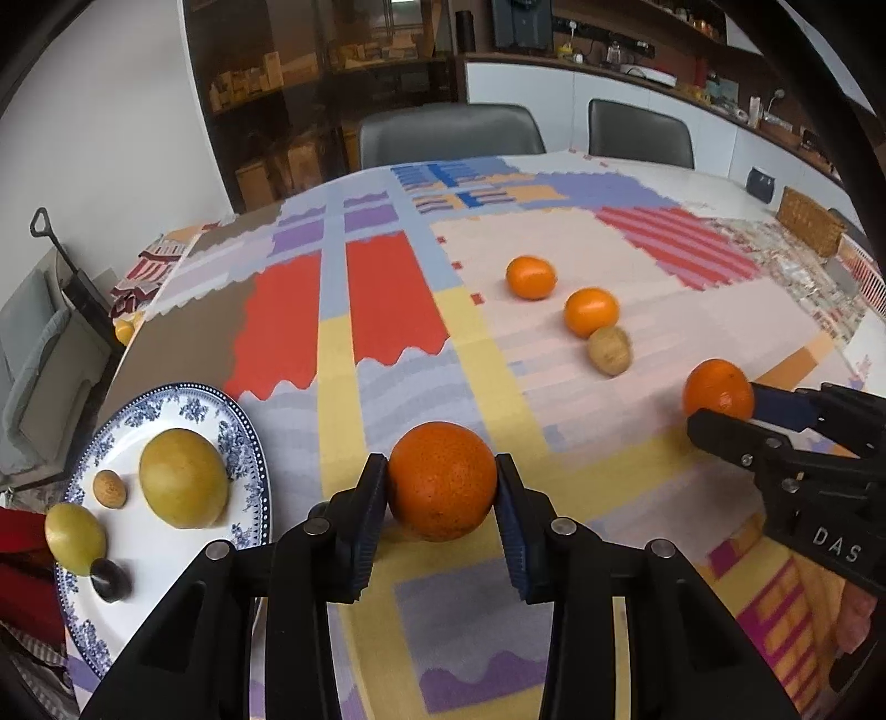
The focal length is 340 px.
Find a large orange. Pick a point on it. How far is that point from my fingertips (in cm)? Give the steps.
Where the fingertips would meet: at (438, 465), depth ≈ 13.1 cm
Large orange: at (441, 468), depth ≈ 9.4 cm
Ahead = object depth − fingertip depth = 9.4 − 13.1 = -3.7 cm
Right of the fingertips ≈ 0.1 cm
Down from the fingertips ≈ -0.9 cm
Total distance = √(ahead² + right² + down²) = √((-3.7)² + 0.1² + (-0.9)²) = 3.8 cm
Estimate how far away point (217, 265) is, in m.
0.34
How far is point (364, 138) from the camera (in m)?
0.49
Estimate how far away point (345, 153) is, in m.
0.93
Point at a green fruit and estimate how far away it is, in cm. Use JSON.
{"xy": [183, 478], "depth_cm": 11.4}
